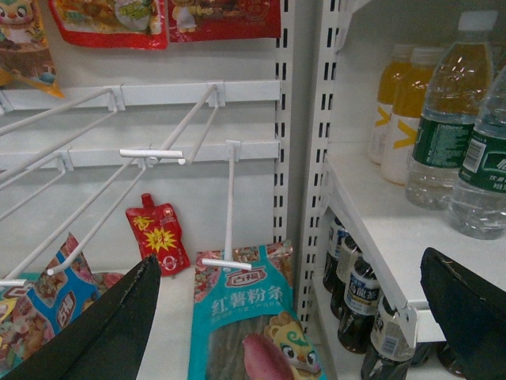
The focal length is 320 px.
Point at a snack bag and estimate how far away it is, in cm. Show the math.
Pixel: (132, 24)
Endpoints: (57, 24), (164, 24)
Span in the image = 164 - 57 = 107 px
True span ≈ 13.8 cm
Depth = focal length × true span / span in the image = 320 × 13.8 / 107 = 41.3 cm
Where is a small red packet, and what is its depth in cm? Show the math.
Pixel: (155, 226)
Endpoints: (137, 242), (180, 226)
Span in the image = √((180 - 137)² + (242 - 226)²) = 46 px
True span ≈ 8.8 cm
Depth = focal length × true span / span in the image = 320 × 8.8 / 46 = 61.2 cm
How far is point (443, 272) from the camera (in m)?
0.09
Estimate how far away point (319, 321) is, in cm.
64.9
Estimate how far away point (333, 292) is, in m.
0.64
